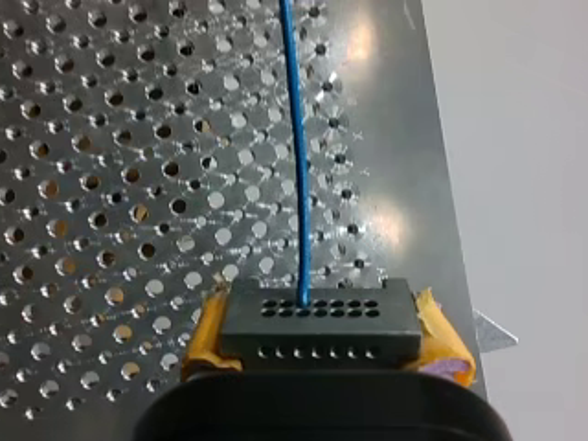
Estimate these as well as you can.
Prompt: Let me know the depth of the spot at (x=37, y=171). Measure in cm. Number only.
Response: 28

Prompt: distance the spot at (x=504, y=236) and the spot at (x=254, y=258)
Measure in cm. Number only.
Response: 15

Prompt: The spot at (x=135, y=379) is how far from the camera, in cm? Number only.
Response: 29

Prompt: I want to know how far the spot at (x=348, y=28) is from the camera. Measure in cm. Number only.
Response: 30

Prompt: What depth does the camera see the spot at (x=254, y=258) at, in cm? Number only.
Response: 30

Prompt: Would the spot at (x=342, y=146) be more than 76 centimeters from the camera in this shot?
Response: Nope

